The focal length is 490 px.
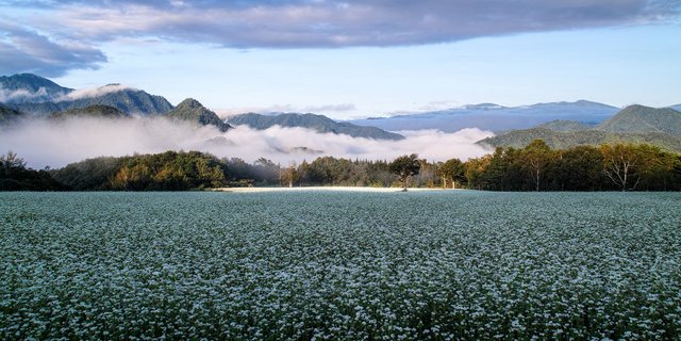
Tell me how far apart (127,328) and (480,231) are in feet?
62.0

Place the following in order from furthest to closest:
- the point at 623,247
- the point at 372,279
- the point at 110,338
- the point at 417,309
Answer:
the point at 623,247
the point at 372,279
the point at 417,309
the point at 110,338

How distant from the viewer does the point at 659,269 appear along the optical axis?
15617mm

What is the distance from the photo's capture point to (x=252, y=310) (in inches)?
444

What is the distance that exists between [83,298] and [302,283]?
18.2 feet

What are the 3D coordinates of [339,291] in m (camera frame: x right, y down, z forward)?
(-0.01, 3.20, 13.03)

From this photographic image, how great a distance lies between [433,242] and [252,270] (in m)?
8.86

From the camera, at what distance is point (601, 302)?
12.0 m

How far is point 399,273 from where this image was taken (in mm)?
15078

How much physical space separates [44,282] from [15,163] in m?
75.7

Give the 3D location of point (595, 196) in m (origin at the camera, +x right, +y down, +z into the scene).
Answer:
(27.99, 2.86, 54.03)

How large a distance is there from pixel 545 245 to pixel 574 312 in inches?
389

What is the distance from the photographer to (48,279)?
14.1 m

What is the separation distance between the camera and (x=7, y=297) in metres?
12.2

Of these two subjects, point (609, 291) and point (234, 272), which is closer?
point (609, 291)

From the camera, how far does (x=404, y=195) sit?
6294 centimetres

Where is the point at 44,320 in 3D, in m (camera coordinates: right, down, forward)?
(-6.33, 3.19, 10.51)

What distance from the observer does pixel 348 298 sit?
12312mm

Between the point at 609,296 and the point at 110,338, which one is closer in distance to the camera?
the point at 110,338

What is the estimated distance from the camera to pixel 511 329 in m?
10.1

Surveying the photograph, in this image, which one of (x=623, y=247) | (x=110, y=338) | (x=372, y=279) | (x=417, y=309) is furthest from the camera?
(x=623, y=247)

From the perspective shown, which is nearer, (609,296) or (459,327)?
(459,327)

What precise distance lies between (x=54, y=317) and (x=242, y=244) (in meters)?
10.4
